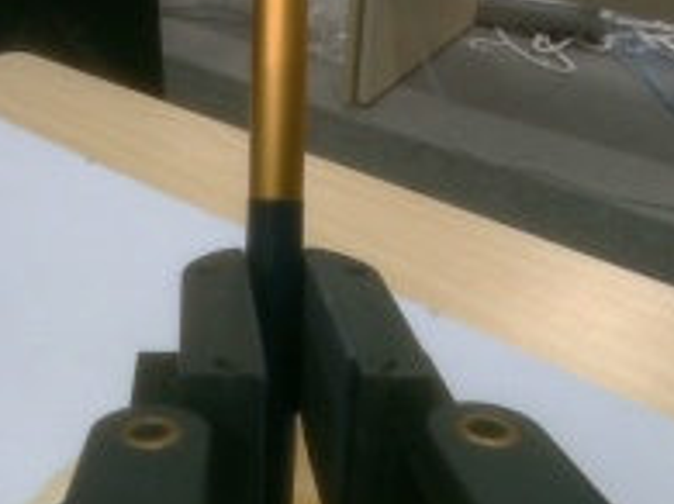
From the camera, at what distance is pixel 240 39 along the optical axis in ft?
6.883

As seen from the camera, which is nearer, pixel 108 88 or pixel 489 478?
pixel 489 478

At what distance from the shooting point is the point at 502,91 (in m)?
1.920

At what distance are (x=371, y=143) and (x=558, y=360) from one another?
4.717ft

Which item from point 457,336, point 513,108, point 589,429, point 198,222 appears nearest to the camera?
point 589,429

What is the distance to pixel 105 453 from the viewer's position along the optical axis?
0.203ft

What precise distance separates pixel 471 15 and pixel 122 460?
2204 millimetres

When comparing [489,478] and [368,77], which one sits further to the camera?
[368,77]

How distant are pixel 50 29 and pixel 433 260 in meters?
0.893

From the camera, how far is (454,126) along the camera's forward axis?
5.890 ft

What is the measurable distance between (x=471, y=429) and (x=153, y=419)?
3.0 cm

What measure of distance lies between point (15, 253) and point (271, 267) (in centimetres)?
26.9

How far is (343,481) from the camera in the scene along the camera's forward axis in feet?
0.255

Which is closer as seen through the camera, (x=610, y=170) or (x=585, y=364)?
(x=585, y=364)

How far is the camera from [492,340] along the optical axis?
11.99 inches

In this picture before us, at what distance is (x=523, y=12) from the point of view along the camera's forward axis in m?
2.158

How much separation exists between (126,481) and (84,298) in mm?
261

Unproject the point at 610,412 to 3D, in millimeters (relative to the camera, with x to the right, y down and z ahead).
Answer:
(93, 56, 282)

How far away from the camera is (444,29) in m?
2.027

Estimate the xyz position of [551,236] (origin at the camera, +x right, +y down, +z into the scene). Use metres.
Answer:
(0.394, -0.029, 1.513)

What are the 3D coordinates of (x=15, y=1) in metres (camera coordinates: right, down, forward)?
(-0.441, -0.347, 0.979)

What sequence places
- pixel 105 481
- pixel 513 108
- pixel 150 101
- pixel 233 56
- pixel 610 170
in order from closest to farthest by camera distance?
pixel 105 481 < pixel 150 101 < pixel 610 170 < pixel 513 108 < pixel 233 56

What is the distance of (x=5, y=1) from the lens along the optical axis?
962 millimetres
